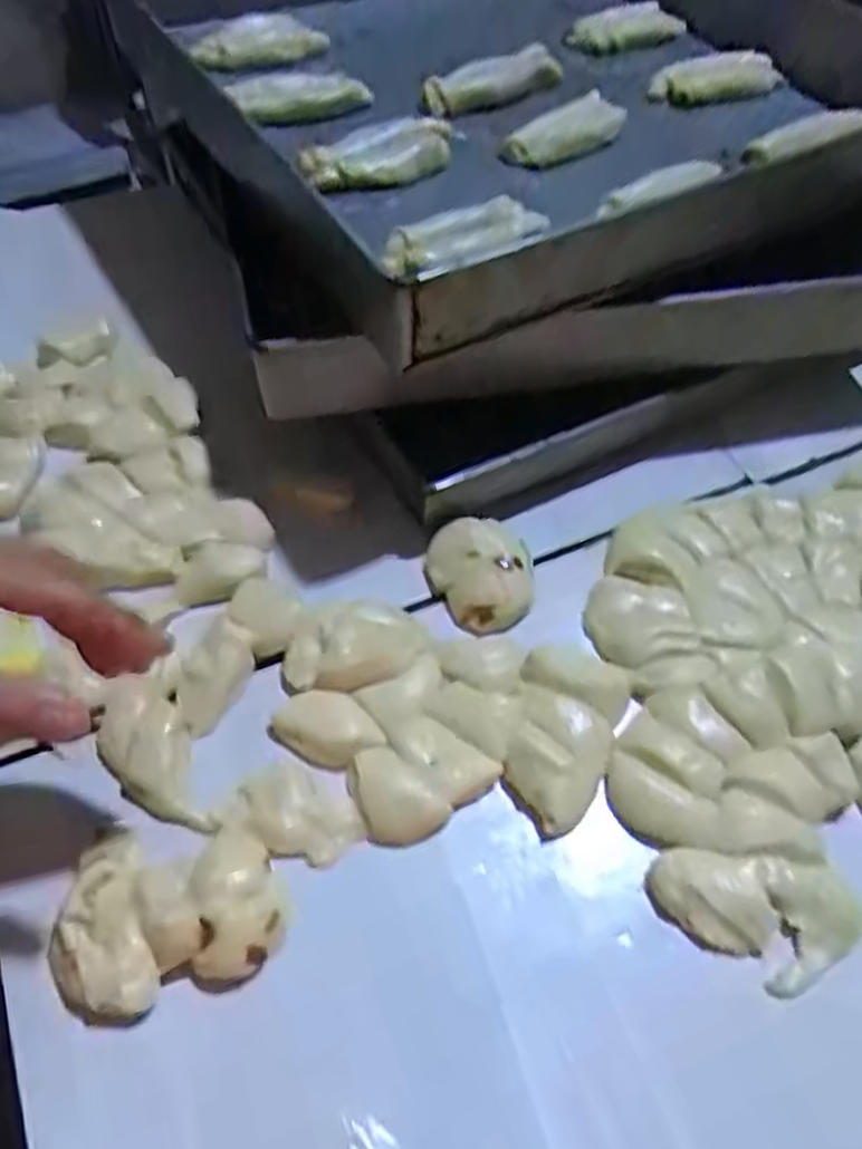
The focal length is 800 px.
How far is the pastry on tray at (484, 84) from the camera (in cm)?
58.1
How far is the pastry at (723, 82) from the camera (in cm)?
61.6
